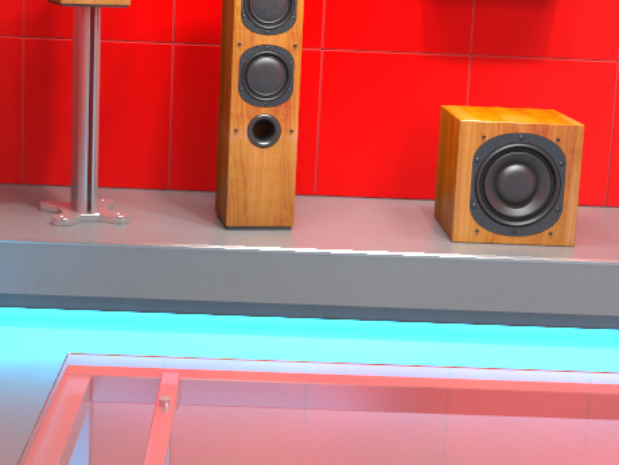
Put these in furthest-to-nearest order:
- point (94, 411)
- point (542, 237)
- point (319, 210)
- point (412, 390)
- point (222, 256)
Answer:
point (319, 210) → point (542, 237) → point (222, 256) → point (412, 390) → point (94, 411)

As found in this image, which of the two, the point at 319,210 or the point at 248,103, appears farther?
the point at 319,210

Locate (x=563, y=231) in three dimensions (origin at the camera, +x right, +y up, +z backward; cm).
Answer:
(74, 1, -352)

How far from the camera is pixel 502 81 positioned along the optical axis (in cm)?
403

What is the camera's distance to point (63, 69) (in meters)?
3.94

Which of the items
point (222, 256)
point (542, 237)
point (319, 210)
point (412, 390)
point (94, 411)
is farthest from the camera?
point (319, 210)

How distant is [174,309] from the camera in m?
3.54

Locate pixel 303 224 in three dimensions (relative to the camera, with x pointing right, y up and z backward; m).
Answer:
(-0.02, 0.03, -3.65)

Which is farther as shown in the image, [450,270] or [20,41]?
[20,41]

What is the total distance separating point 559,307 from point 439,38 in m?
1.08

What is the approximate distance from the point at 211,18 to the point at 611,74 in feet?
4.46

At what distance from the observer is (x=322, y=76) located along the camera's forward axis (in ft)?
13.1

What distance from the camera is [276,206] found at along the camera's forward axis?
353cm

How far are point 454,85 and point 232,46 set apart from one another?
941mm

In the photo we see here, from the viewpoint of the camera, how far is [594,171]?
13.5ft

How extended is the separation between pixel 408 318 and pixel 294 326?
1.17 ft

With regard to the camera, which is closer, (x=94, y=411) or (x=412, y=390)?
(x=94, y=411)

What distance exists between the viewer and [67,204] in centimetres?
365

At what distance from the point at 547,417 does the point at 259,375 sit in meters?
0.24

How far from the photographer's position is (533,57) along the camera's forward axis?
4.01 metres

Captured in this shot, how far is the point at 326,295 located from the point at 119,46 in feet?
3.95

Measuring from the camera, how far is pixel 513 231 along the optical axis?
351cm

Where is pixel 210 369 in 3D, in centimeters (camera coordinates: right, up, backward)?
(-9, -12, -105)
